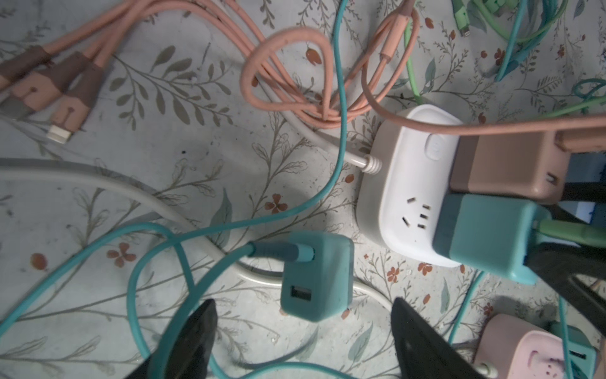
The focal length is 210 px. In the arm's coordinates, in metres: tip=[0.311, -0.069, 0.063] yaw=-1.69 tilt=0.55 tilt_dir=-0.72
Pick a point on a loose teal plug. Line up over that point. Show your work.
Loose teal plug: pixel (317, 278)
Going straight down, the gripper lands at: (275, 269)
Gap right in the image ≈ 0.010 m
Gap up in the image ≈ 0.011 m, after correcting for the viewing angle (in raw pixels, the point is below the landing spot)
Image right, in the arm's axes = (cos(yaw), sin(yaw)) = (cos(-1.69), sin(-1.69)) = (-0.119, -0.993)
Image up, in the arm's axes = (-sin(yaw), cos(yaw)) = (0.993, -0.119)
Move = gap right × image right + gap up × image up = 0.010 × (-0.119, -0.993) + 0.011 × (0.993, -0.119) = (0.010, -0.011) m
New position = tip + move = (0.311, -0.069) + (0.010, -0.011) = (0.321, -0.080) m
Length of the move = √(0.010² + (-0.011)²) = 0.015 m
Lined up before the move (within 0.02 m)? 0.015 < 0.02, so yes
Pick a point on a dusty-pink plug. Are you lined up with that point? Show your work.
Dusty-pink plug: pixel (505, 168)
Going straight down, the gripper lands at: (275, 269)
Gap right in the image ≈ 0.118 m
Gap up in the image ≈ 0.060 m
Image right, in the arm's axes = (cos(yaw), sin(yaw)) = (cos(-1.69), sin(-1.69)) = (-0.119, -0.993)
Image up, in the arm's axes = (-sin(yaw), cos(yaw)) = (0.993, -0.119)
Move = gap right × image right + gap up × image up = 0.118 × (-0.119, -0.993) + 0.060 × (0.993, -0.119) = (0.046, -0.124) m
New position = tip + move = (0.311, -0.069) + (0.046, -0.124) = (0.357, -0.193) m
Length of the move = √(0.046² + (-0.124)²) = 0.132 m
Lined up (within 0.02 m)? 0.132 ≥ 0.02, so no
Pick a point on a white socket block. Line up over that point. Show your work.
White socket block: pixel (409, 183)
Going straight down, the gripper lands at: (275, 269)
Gap right in the image ≈ 0.081 m
Gap up in the image ≈ 0.052 m
Image right, in the arm's axes = (cos(yaw), sin(yaw)) = (cos(-1.69), sin(-1.69)) = (-0.119, -0.993)
Image up, in the arm's axes = (-sin(yaw), cos(yaw)) = (0.993, -0.119)
Move = gap right × image right + gap up × image up = 0.081 × (-0.119, -0.993) + 0.052 × (0.993, -0.119) = (0.042, -0.087) m
New position = tip + move = (0.311, -0.069) + (0.042, -0.087) = (0.353, -0.156) m
Length of the move = √(0.042² + (-0.087)²) = 0.097 m
Lined up before the move (within 0.02 m)? 0.097 ≥ 0.02, so no
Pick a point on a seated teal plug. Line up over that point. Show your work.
Seated teal plug: pixel (485, 236)
Going straight down, the gripper lands at: (275, 269)
Gap right in the image ≈ 0.107 m
Gap up in the image ≈ 0.025 m
Image right, in the arm's axes = (cos(yaw), sin(yaw)) = (cos(-1.69), sin(-1.69)) = (-0.119, -0.993)
Image up, in the arm's axes = (-sin(yaw), cos(yaw)) = (0.993, -0.119)
Move = gap right × image right + gap up × image up = 0.107 × (-0.119, -0.993) + 0.025 × (0.993, -0.119) = (0.012, -0.109) m
New position = tip + move = (0.311, -0.069) + (0.012, -0.109) = (0.323, -0.178) m
Length of the move = √(0.012² + (-0.109)²) = 0.110 m
Lined up before the move (within 0.02 m)? 0.110 ≥ 0.02, so no
